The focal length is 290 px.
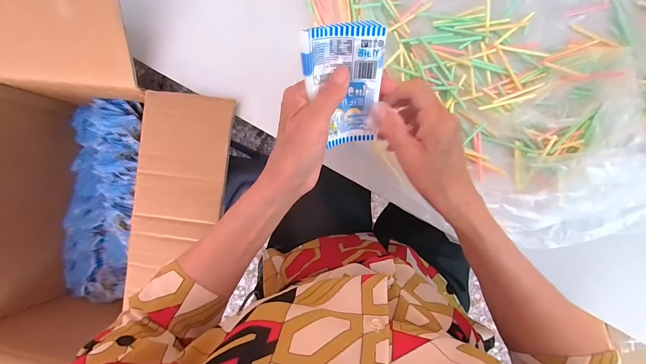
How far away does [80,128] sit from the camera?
56.1 cm

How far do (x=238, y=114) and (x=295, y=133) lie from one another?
6.94 inches

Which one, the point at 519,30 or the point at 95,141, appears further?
the point at 95,141

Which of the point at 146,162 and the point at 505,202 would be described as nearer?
the point at 505,202

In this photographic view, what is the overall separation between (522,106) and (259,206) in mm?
316

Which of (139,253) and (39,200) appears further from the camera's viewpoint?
(39,200)

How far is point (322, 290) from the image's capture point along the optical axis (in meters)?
0.27

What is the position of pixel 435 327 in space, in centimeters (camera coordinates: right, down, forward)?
(11.2, 14.4, 28.5)

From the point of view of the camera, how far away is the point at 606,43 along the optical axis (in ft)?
1.08

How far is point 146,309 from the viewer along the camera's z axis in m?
0.26

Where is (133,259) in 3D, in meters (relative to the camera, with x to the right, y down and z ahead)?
(-0.251, 0.103, 0.382)

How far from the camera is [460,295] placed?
46.1cm

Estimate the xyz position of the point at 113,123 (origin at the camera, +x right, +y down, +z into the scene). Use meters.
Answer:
(-0.339, -0.094, 0.467)

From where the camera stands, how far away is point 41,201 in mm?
515

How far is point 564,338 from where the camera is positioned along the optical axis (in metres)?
0.24

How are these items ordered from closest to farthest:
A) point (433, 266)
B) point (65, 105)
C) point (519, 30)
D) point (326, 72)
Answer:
point (326, 72)
point (519, 30)
point (433, 266)
point (65, 105)

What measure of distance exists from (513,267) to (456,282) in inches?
9.44

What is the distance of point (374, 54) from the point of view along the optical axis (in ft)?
0.80

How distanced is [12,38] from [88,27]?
0.313 ft

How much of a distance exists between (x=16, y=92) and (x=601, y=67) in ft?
2.61

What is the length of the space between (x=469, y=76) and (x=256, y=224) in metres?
0.30

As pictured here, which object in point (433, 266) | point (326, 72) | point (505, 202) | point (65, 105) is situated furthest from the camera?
point (65, 105)

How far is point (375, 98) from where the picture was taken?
26.8 centimetres
